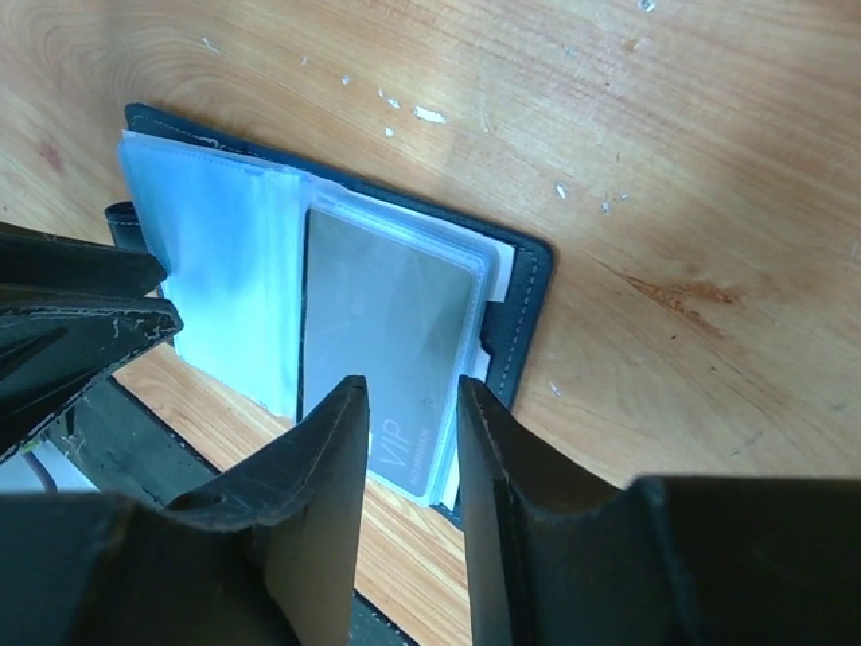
Tool tip moves 20 mm along its heading. Still short of the grey credit card afterwards? Write 1 for yes and 0 for no.
1
